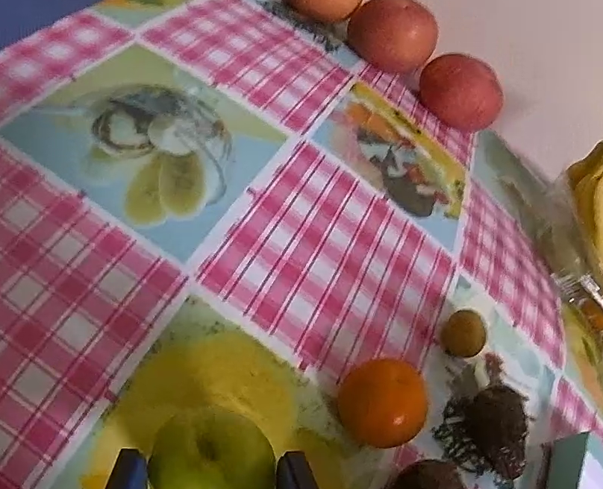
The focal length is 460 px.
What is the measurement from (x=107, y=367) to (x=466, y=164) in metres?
0.34

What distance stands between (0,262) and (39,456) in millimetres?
77

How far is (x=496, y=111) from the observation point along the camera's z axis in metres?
0.38

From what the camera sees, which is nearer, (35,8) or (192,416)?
(192,416)

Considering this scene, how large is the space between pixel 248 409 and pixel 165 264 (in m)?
0.07

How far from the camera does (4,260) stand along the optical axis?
149 millimetres

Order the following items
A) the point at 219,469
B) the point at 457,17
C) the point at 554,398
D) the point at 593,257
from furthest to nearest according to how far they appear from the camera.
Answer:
the point at 457,17, the point at 593,257, the point at 554,398, the point at 219,469

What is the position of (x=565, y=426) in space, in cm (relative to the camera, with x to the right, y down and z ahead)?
(19.9, 11.6, 27.5)

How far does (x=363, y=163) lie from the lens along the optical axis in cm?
28.7

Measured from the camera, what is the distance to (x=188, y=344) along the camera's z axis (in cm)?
17.1

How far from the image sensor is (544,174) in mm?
469

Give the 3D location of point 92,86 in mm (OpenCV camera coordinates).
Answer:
(-106, -90, 219)

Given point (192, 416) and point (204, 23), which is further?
point (204, 23)

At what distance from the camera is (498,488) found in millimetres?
218

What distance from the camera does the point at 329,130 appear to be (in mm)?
287

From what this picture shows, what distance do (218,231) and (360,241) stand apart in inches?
3.24

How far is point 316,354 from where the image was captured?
199mm

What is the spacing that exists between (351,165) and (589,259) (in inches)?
8.61

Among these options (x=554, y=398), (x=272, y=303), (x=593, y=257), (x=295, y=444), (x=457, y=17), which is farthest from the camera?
(x=457, y=17)

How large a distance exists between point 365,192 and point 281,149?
5.6cm

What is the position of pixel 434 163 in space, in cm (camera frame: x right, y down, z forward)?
(10.2, -6.4, 33.8)

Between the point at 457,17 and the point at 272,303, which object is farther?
the point at 457,17

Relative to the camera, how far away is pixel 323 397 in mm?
190
